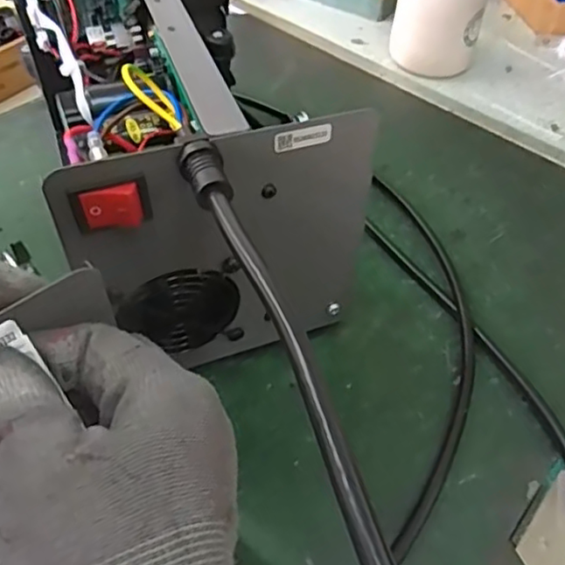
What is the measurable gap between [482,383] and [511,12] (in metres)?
0.59

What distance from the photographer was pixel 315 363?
399mm

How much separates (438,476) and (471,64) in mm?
499

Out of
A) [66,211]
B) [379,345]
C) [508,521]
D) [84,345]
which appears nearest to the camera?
[84,345]

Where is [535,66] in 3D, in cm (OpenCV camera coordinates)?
(29.4, -25.0, 68.0)

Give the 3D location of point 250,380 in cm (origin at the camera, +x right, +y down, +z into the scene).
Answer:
(-2.0, 6.2, 38.9)

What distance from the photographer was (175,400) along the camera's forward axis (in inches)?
7.19

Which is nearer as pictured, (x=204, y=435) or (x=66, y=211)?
(x=204, y=435)

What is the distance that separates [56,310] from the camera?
212 mm

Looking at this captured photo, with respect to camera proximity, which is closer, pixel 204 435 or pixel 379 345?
pixel 204 435

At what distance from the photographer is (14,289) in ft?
0.67

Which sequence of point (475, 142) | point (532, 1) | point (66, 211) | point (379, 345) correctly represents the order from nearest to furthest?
1. point (66, 211)
2. point (379, 345)
3. point (475, 142)
4. point (532, 1)

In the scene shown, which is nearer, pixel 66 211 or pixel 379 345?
pixel 66 211

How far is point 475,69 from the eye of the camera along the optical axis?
2.182 ft

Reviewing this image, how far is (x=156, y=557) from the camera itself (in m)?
0.16

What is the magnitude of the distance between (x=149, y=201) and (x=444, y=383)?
227 mm

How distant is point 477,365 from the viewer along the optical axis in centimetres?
39.6

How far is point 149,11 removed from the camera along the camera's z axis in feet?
1.45

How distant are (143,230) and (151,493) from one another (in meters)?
0.15

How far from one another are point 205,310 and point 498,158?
343 millimetres

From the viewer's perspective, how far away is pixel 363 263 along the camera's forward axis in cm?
45.9

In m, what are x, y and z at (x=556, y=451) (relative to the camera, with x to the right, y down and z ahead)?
(0.165, 0.102, 0.359)

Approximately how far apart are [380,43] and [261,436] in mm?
537
